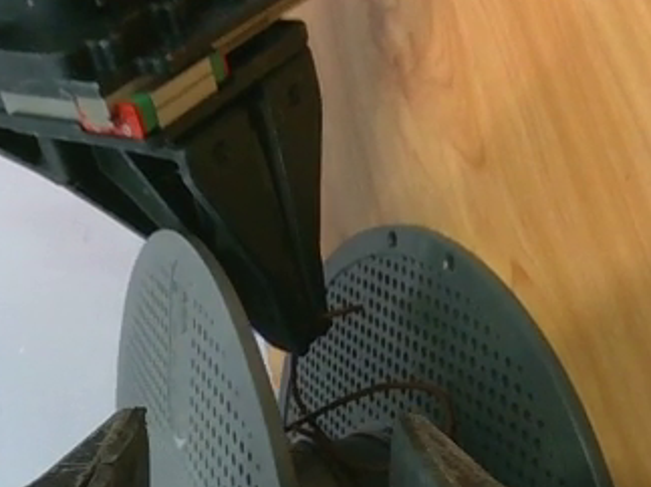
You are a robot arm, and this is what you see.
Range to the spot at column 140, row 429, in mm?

130 millimetres

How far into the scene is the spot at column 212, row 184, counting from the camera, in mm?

200 millimetres

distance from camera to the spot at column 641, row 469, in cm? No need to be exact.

16 centimetres

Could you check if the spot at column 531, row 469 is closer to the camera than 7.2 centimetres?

No

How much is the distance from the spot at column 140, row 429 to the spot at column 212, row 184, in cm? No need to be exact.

8 centimetres

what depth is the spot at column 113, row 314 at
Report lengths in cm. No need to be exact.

37 centimetres

